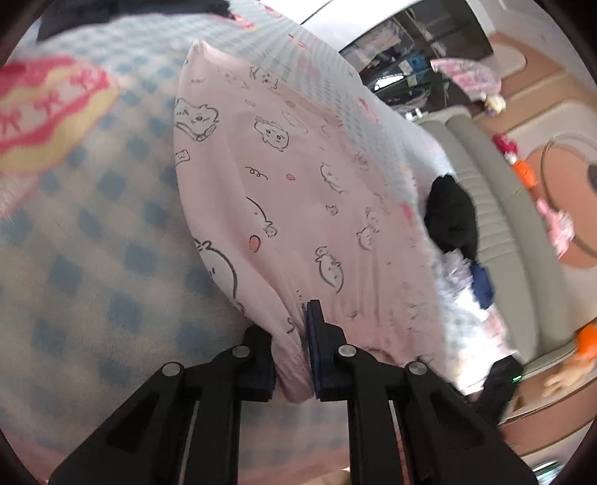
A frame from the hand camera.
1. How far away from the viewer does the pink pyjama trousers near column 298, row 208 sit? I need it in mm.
It's about 169 mm away.
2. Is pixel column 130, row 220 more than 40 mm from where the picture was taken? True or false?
true
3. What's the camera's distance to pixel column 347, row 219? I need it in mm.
It's 213 mm away.
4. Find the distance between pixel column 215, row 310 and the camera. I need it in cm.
It's about 10.3 cm away.
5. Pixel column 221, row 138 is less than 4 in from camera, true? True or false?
false
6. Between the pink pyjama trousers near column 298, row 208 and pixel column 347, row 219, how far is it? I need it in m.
Approximately 0.065 m.
